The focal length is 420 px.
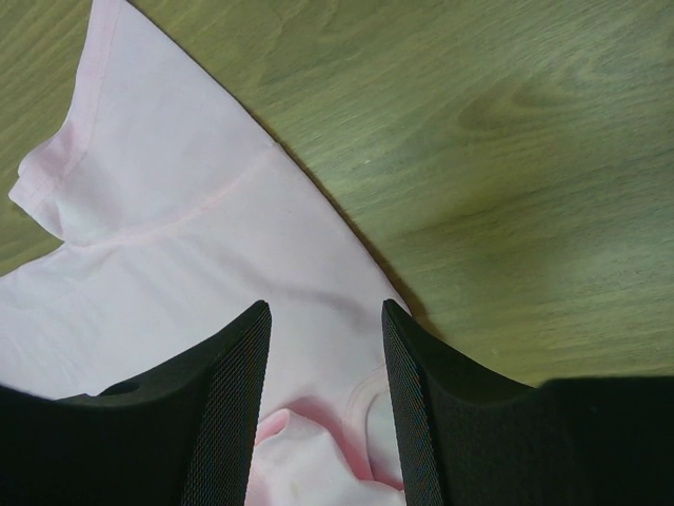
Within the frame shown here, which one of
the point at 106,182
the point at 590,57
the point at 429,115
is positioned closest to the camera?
the point at 590,57

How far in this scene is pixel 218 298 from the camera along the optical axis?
0.849 feet

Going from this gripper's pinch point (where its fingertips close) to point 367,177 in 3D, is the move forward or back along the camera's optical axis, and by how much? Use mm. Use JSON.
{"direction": "forward", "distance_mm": 50}

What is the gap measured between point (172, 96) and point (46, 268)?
19.0 centimetres

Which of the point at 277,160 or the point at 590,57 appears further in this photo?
the point at 277,160

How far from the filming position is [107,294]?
0.983 ft

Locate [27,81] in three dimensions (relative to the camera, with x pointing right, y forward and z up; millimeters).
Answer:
(-201, 266, 113)

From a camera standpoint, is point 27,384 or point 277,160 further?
point 27,384

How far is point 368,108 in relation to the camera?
0.189 metres

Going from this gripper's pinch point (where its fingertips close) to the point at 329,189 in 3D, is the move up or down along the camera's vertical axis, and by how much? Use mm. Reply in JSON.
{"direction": "up", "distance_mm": 53}

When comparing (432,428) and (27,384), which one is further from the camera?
(27,384)

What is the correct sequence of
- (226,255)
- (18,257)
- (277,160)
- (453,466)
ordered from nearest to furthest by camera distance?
1. (453,466)
2. (277,160)
3. (226,255)
4. (18,257)

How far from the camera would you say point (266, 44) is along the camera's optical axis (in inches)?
7.80

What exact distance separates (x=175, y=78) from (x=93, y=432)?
0.218m

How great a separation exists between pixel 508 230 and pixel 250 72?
0.145m

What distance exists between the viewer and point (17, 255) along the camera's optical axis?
1.080 ft

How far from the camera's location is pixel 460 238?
0.626 feet

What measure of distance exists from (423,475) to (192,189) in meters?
0.207

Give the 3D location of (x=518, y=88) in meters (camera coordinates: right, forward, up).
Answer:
(0.071, 0.164, 0.067)

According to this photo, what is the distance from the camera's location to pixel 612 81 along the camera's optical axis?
152mm

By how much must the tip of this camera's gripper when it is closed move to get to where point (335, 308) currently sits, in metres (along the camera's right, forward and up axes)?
(0.003, 0.079, -0.009)

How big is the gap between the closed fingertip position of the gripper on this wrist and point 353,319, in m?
0.079

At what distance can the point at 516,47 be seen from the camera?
6.31 inches

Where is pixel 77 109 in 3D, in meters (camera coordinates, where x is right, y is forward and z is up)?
(-0.163, 0.257, 0.092)

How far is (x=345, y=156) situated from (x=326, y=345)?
0.106m

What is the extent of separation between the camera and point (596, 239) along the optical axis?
0.169m

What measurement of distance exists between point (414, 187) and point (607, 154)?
0.251ft
